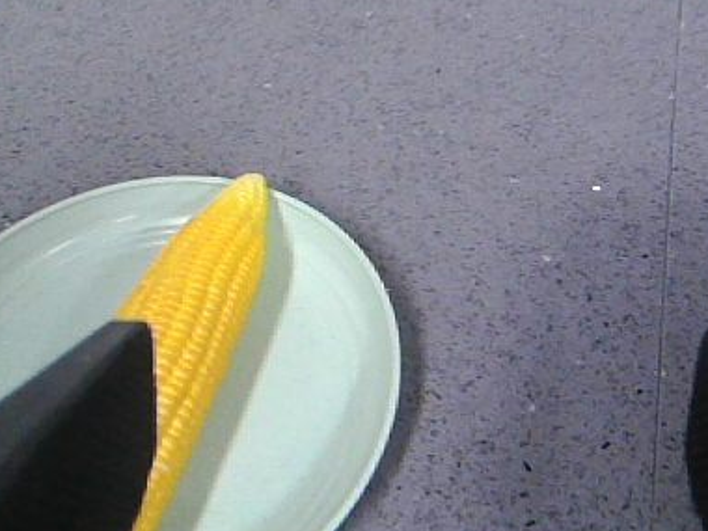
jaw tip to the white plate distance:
25.8 centimetres.
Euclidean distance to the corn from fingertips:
24.8 centimetres.
